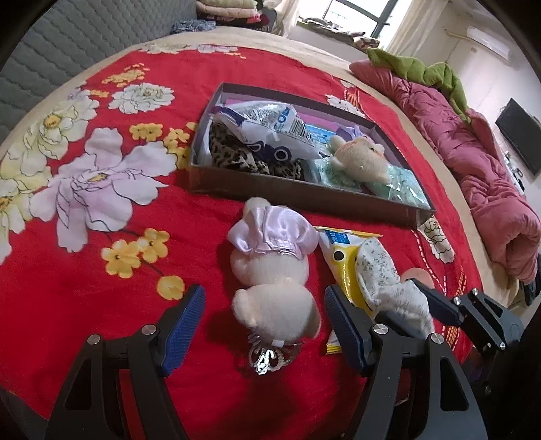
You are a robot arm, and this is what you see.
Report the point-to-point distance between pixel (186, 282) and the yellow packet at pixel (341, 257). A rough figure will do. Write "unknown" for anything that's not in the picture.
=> about 12 centimeters
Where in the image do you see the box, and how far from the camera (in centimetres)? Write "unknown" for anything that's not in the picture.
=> (304, 199), 18 centimeters
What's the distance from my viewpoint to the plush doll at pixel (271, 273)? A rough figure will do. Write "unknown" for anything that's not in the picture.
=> about 12 centimeters
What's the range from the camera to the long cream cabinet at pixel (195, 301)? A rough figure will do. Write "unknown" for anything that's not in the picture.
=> unknown
